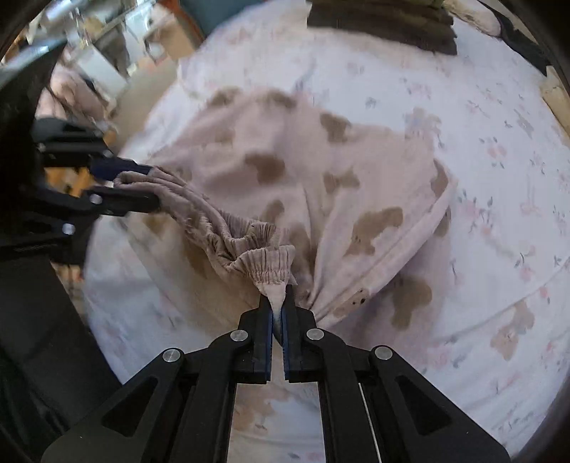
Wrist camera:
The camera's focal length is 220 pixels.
Q: Check whether the spot at pixel [238, 59] lies at a greater depth than the spot at pixel [432, 298].
A. Yes
B. No
A: A. Yes
Q: How far are the waistband at [250, 246] and the spot at pixel [122, 267] from each other?
A. 189 millimeters
B. 570 millimeters
C. 328 millimeters
A: A. 189 millimeters
Q: In this picture, how far from the camera is the spot at pixel [256, 256]?
A. 58 millimeters
B. 121 millimeters
C. 84 millimeters
A: B. 121 millimeters
Q: I wonder if the spot at pixel [122, 267] is further away from the camera than the spot at pixel [332, 286].
A. No
B. Yes
A: B. Yes
Q: Of the spot at pixel [127, 94] and the waistband at [250, 246], is the latter farther from the camera?
A. No
B. Yes
A: A. No
Q: Tell me the distance between the camera and the spot at pixel [389, 269].
A. 251 millimeters
B. 61 millimeters
C. 124 millimeters
A: C. 124 millimeters
